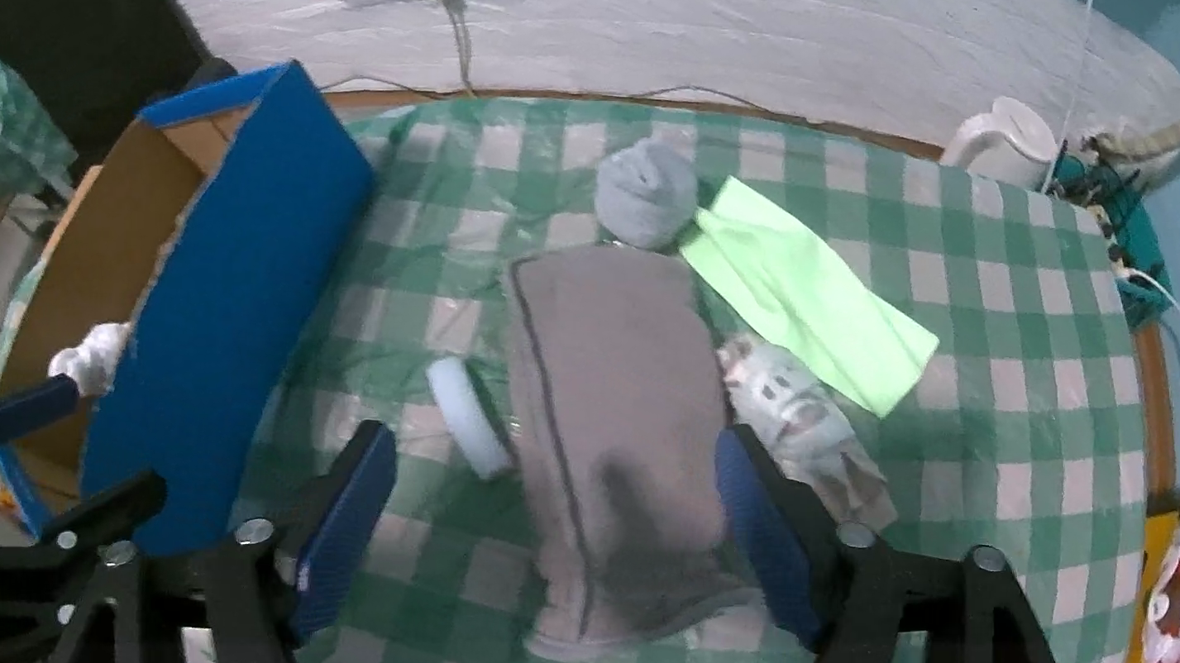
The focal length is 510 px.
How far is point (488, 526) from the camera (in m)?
0.239
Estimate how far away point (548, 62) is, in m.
0.823
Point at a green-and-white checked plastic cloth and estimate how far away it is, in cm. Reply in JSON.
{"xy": [449, 631], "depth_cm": 20.8}
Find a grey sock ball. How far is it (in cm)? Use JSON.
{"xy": [647, 187], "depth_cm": 26.4}
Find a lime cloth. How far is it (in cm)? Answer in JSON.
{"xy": [757, 254], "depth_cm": 27.6}
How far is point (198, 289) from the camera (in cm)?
20.7
